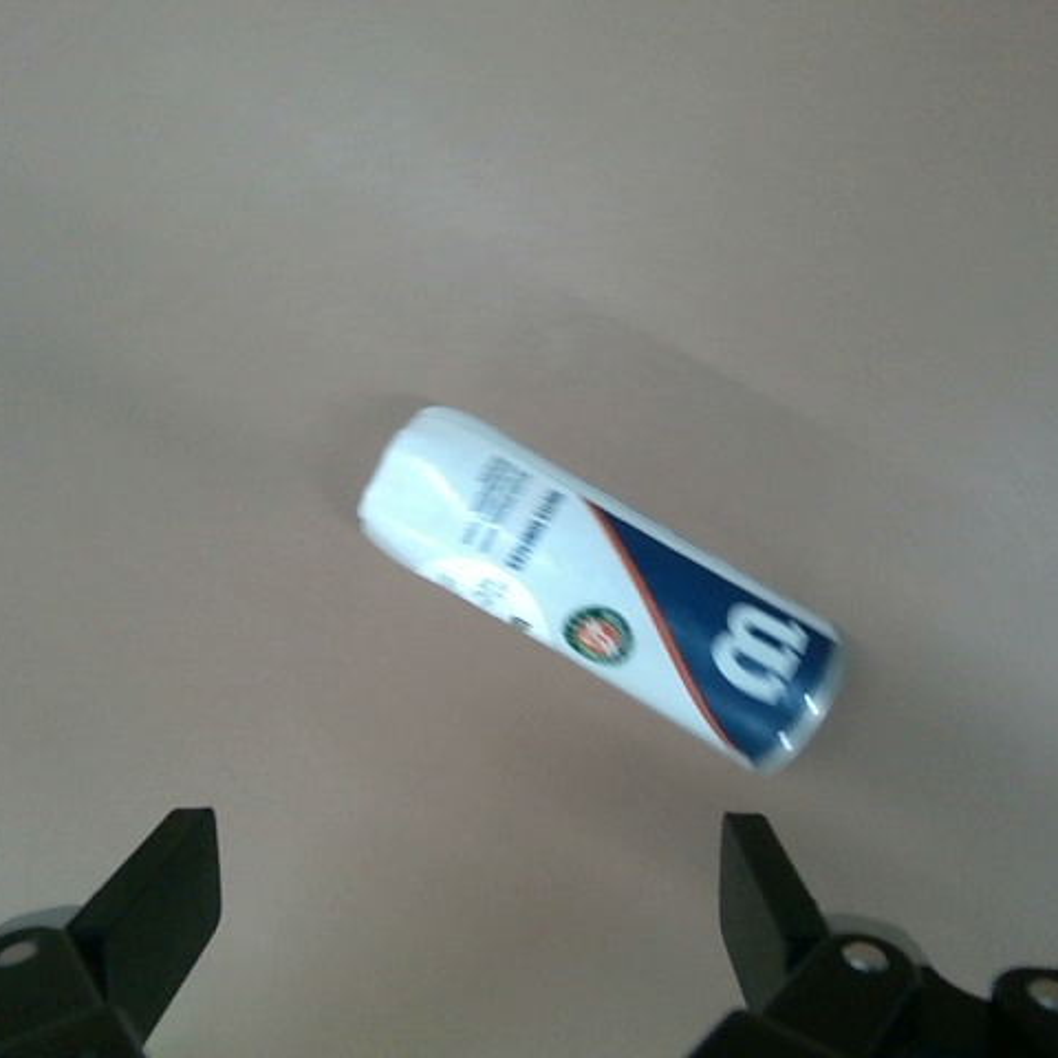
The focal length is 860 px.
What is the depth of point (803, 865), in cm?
44.1
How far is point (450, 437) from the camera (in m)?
0.359
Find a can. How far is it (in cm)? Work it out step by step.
Position in the image: (463, 505)
Edges: (383, 457), (824, 716)
Apparent size = sqrt((824 - 383)^2 + (716 - 457)^2) = 511 px
Actual size ≈ 21.3 cm
Depth = focal length * actual size / apparent size = 860 * 21.3 / 511 = 35.8 cm
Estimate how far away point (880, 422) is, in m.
0.402
